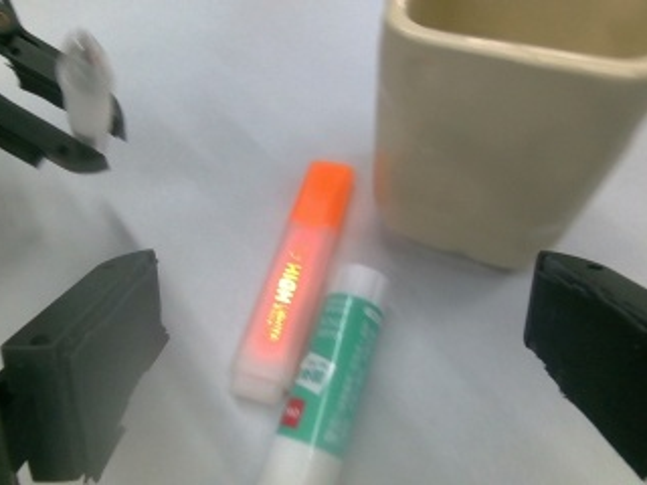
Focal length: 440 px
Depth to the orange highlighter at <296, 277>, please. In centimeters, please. 19.0
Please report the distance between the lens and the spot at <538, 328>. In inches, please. 3.7
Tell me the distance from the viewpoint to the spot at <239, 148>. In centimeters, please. 25.3
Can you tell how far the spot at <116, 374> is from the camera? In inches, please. 2.8
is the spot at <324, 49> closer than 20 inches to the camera Yes.
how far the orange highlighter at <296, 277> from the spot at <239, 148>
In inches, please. 4.0
